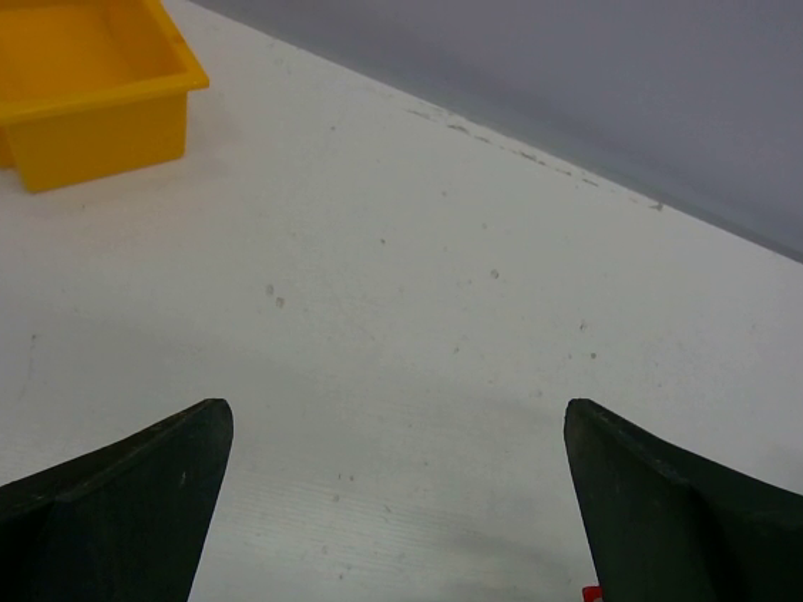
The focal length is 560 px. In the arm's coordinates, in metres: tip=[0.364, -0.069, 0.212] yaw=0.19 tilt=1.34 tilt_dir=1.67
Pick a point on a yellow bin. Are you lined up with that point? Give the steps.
Yellow bin: pixel (96, 120)
Spot straight below the gripper: (276, 547)
Error right in the image ≈ -0.142 m
Error up in the image ≈ 0.226 m
Image right, in the arm's axes = (cos(yaw), sin(yaw)) = (cos(0.19), sin(0.19)) = (0.982, 0.189)
Image up, in the arm's axes = (-sin(yaw), cos(yaw)) = (-0.189, 0.982)
Move = error right × image right + error up × image up = -0.142 × (0.982, 0.189) + 0.226 × (-0.189, 0.982) = (-0.182, 0.195) m
New position = tip + move = (0.364, -0.069) + (-0.182, 0.195) = (0.182, 0.126) m
Length of the move = √((-0.182)² + 0.195²) = 0.267 m
Lined up (within 0.02 m)? 0.267 ≥ 0.02, so no
